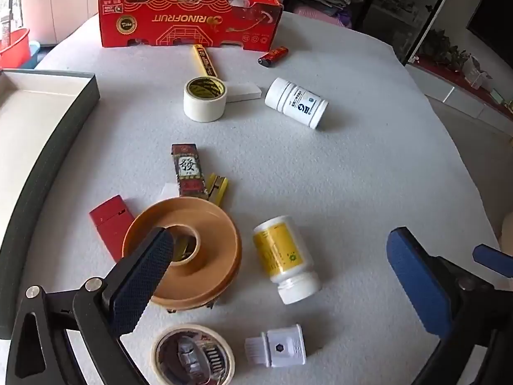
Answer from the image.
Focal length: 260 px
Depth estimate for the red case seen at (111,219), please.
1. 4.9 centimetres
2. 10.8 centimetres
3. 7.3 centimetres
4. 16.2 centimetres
4
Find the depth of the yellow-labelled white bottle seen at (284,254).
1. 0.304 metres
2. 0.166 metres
2
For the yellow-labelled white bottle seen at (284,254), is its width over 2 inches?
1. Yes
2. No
2
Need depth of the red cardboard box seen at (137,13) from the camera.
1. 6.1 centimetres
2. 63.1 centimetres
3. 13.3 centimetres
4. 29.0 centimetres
4
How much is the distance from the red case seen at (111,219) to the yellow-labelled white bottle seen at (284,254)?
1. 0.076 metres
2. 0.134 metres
2
